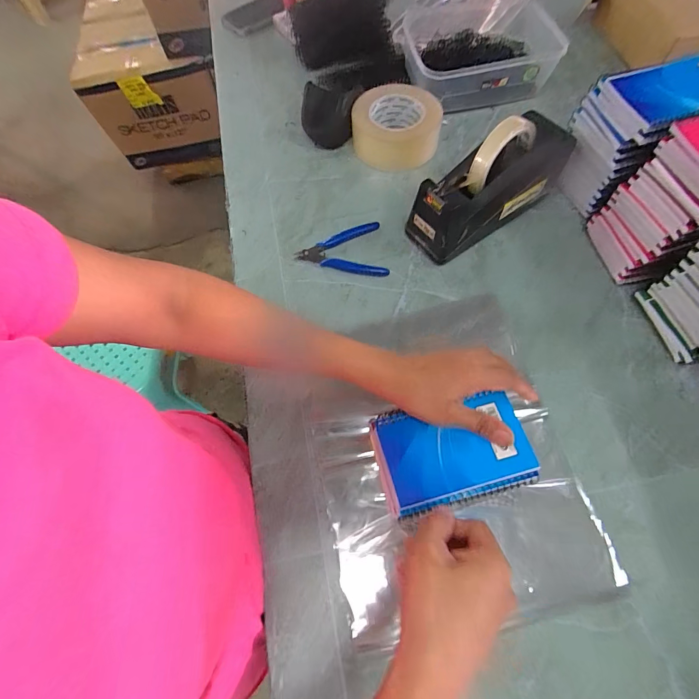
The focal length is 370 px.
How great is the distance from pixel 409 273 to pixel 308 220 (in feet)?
0.555

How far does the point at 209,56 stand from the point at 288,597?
5.422ft

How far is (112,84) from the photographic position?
1.382 m

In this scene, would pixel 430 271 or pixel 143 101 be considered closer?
pixel 430 271

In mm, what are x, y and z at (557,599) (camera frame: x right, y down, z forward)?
(189, 228, 336)

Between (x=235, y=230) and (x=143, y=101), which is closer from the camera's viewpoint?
(x=235, y=230)

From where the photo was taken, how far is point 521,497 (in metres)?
0.370

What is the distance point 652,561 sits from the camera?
0.348 m

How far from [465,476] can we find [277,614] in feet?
0.713

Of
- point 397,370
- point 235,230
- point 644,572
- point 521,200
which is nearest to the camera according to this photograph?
point 397,370

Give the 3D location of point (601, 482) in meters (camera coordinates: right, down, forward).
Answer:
(0.258, 0.136, 0.377)

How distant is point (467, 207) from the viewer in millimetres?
439

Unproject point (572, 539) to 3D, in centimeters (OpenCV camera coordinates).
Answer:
(21.7, 18.5, 35.8)

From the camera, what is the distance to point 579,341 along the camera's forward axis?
44.0 cm

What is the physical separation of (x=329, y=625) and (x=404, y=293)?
36.5 centimetres

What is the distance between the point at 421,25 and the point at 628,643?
97.6cm

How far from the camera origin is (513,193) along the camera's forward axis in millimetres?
455

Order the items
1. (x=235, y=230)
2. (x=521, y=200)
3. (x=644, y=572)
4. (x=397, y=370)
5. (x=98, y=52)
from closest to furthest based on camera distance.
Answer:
(x=397, y=370), (x=644, y=572), (x=521, y=200), (x=235, y=230), (x=98, y=52)

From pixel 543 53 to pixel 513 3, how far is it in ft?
1.049

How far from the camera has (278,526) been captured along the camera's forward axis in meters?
0.373

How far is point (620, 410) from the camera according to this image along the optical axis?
40.7 centimetres

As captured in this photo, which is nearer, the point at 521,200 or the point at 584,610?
the point at 584,610

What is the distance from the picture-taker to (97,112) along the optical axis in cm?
146.1
